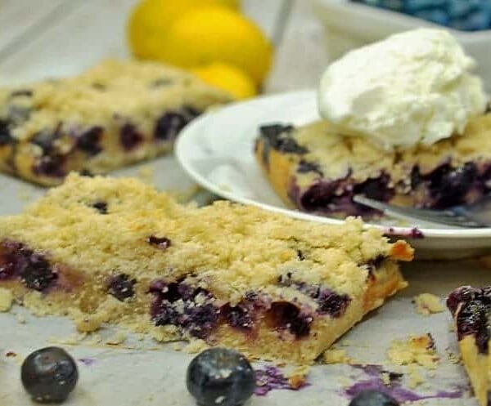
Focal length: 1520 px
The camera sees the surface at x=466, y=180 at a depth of 54.0 cm.
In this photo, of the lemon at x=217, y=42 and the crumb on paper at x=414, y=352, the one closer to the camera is the crumb on paper.
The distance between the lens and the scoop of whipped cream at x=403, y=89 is 53.2 cm.
